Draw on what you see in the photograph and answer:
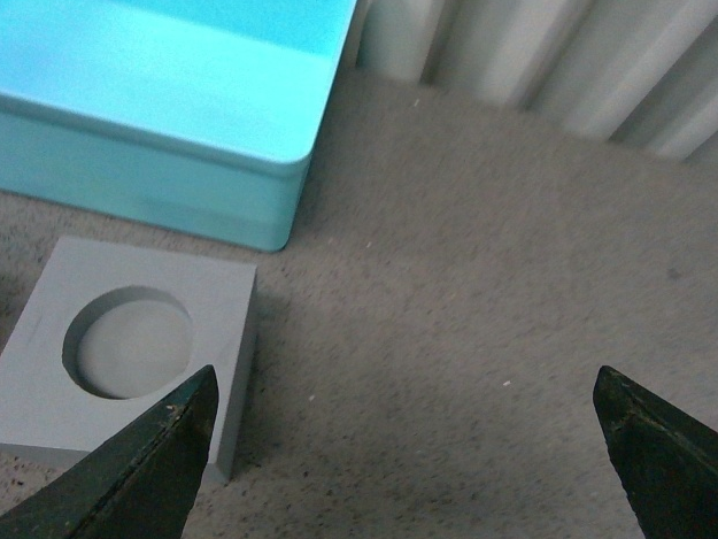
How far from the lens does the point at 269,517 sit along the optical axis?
22.9cm

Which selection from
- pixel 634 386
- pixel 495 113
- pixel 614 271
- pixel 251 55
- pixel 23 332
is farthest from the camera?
pixel 495 113

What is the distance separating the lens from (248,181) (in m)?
0.239

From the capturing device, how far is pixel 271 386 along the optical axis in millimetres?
265

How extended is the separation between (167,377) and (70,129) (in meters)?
0.133

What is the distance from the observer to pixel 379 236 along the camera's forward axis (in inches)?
13.26

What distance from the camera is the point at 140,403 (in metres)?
0.177

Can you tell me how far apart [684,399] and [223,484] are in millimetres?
311

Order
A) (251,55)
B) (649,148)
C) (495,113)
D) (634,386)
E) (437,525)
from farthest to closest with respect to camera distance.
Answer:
1. (649,148)
2. (495,113)
3. (251,55)
4. (437,525)
5. (634,386)

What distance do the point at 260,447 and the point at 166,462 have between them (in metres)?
0.181

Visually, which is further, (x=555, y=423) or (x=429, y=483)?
(x=555, y=423)

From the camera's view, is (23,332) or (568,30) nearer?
(23,332)

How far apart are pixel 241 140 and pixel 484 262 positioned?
0.209 meters

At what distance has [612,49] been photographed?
43.0 cm

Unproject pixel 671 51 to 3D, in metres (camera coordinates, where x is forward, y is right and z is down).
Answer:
(0.402, 0.276, -0.193)

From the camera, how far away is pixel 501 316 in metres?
0.321

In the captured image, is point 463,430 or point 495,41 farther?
point 495,41

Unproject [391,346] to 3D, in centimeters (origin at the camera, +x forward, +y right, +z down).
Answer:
(29.2, 2.1, 4.9)

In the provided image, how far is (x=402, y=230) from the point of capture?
1.129ft

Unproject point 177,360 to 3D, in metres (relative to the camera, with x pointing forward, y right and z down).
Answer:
(0.198, -0.079, 0.040)

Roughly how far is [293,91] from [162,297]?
0.850 ft

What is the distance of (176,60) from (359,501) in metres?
0.369

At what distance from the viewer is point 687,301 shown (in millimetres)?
366
